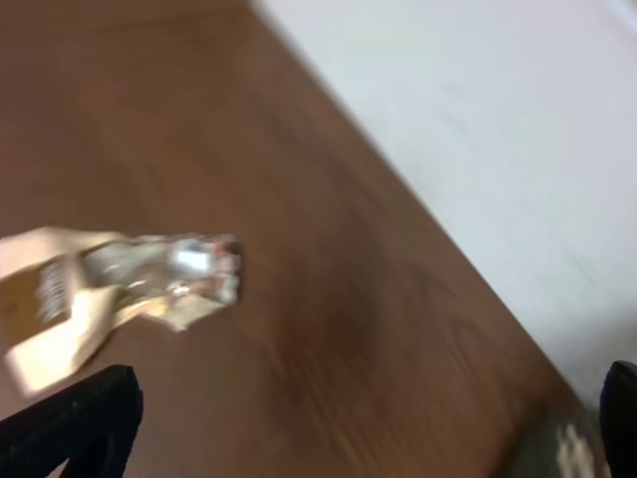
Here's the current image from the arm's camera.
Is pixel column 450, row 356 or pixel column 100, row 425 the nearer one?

pixel column 100, row 425

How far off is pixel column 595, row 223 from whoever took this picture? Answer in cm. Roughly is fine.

50

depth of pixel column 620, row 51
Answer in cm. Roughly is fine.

41

